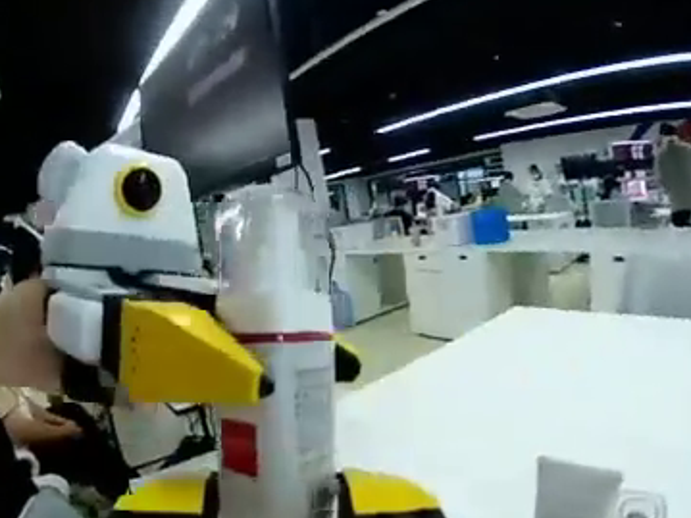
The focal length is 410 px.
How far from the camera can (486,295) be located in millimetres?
2705

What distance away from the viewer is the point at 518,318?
1.090 m

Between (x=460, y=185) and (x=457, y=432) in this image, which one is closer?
(x=457, y=432)

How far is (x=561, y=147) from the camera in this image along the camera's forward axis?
494.8 cm

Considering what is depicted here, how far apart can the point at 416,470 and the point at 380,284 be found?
3.698m

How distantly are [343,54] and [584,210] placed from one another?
10.754 ft

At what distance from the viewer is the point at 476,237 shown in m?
2.982

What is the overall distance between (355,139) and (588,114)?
342.7 centimetres

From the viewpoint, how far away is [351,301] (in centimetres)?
381.8

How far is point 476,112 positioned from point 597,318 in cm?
491.6

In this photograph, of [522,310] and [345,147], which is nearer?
[522,310]

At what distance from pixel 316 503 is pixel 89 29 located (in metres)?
2.905

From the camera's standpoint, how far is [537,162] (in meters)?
5.187

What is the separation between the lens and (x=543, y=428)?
527 millimetres

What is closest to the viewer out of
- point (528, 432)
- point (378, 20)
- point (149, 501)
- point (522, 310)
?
point (149, 501)

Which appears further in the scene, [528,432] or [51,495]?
[528,432]

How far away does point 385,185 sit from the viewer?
5.498 m

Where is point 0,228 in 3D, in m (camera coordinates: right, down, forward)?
(-4.408, -0.519, 3.833)

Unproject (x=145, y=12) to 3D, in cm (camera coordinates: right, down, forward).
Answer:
(-118.0, -161.5, 199.1)

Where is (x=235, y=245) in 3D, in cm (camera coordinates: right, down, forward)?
(-2.7, -0.4, 9.7)

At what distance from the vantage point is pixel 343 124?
5456 mm

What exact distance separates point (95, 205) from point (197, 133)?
574 millimetres

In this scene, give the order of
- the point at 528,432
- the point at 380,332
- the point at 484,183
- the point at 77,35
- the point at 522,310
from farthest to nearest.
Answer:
the point at 484,183, the point at 380,332, the point at 77,35, the point at 522,310, the point at 528,432
